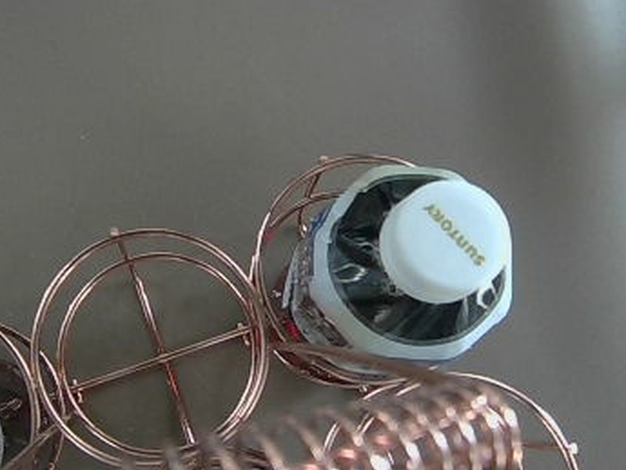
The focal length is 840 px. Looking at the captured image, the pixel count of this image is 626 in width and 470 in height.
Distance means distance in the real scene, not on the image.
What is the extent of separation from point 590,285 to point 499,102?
4.24 inches

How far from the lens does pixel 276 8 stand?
0.46 metres

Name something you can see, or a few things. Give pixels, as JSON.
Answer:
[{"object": "copper wire rack", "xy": [166, 347]}]

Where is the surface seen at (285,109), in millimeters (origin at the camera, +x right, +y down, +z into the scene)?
(-15, -67, 452)

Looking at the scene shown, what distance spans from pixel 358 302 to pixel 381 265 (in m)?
0.01

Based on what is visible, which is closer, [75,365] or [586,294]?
[75,365]

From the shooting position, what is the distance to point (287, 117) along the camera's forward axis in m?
0.45

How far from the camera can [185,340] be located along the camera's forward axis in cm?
42.1

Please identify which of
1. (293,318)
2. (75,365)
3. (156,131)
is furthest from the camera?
(156,131)

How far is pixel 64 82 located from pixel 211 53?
0.264 ft

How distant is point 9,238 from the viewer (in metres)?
0.42

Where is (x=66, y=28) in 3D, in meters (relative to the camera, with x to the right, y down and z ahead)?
(-0.133, -0.112, 0.443)

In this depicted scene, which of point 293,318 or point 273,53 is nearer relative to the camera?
point 293,318

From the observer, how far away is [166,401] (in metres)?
0.41

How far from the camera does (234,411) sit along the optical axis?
41.3cm

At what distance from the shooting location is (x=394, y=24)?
470 millimetres

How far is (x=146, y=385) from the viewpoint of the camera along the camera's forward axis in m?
0.41

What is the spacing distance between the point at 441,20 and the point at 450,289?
0.28 metres
